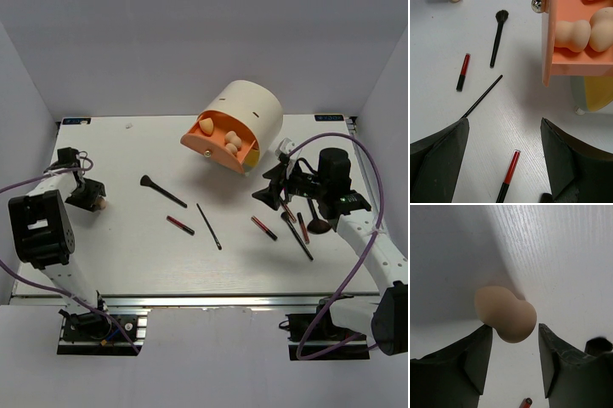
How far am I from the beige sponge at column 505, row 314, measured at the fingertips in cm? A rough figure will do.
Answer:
3
